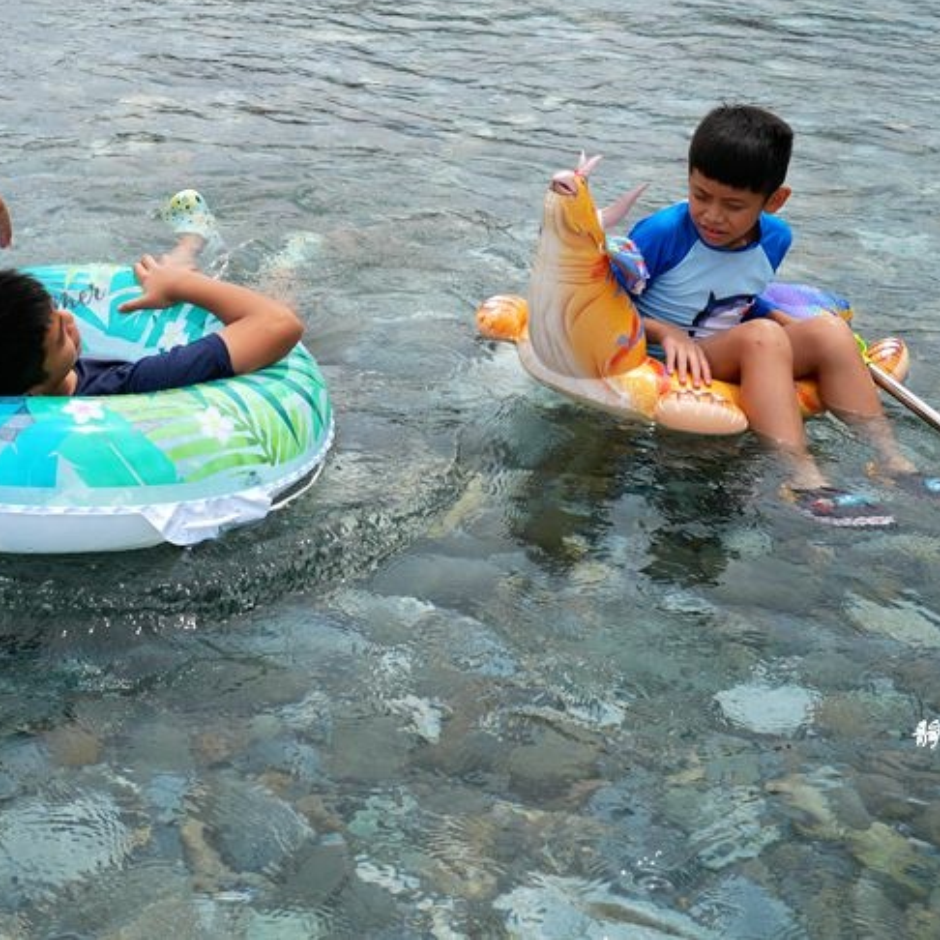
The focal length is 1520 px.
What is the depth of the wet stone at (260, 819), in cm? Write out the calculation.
Endpoints: (208, 825), (310, 825)
True size ≈ 17.9 cm
Size in pixels = 310 − 208 = 102 px
Distance = focal length × true size / size in pixels = 1520 × 17.9 / 102 = 266.7 cm
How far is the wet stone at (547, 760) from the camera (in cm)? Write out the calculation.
Endpoints: (505, 760), (599, 760)
True size ≈ 17.4 cm
Size in pixels = 599 − 505 = 94 px
Distance = focal length × true size / size in pixels = 1520 × 17.4 / 94 = 281.4 cm
